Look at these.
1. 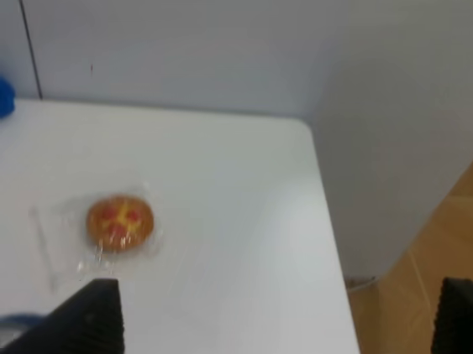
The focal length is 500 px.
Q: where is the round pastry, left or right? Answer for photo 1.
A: left
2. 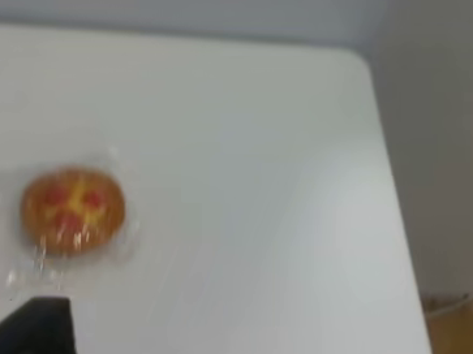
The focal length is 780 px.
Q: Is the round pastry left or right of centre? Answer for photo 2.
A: left
